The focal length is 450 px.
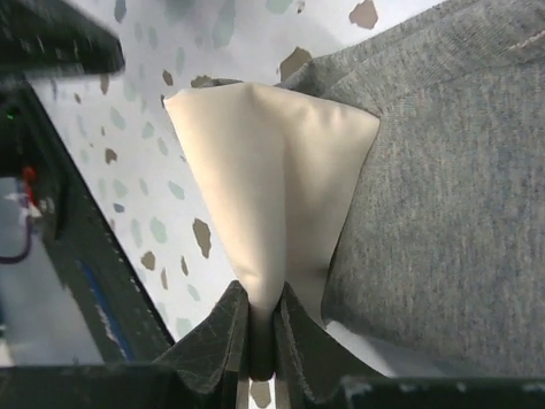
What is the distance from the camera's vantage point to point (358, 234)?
13.4cm

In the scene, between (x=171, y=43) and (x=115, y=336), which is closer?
(x=171, y=43)

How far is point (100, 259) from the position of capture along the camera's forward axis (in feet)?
1.088

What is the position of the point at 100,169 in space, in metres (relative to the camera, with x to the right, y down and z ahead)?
(-0.118, -0.024, 0.311)

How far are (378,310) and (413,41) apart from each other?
74 mm

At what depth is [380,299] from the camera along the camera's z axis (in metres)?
0.131

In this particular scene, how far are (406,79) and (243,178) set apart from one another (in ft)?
0.163

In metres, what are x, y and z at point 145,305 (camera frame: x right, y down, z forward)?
(-0.081, 0.064, 0.284)

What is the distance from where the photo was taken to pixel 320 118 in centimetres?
12.6

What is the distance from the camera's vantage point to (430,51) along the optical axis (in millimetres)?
113

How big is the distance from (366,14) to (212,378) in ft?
0.360

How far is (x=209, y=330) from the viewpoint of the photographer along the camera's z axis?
0.320 feet

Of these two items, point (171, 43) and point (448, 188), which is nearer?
point (448, 188)

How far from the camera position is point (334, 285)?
0.144 m

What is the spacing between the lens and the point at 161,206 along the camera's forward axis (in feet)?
0.820

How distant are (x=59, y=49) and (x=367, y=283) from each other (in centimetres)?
11.5

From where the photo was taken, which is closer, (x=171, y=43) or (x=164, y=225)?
(x=171, y=43)

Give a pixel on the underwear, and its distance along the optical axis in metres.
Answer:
[488, 183], 0.110 metres
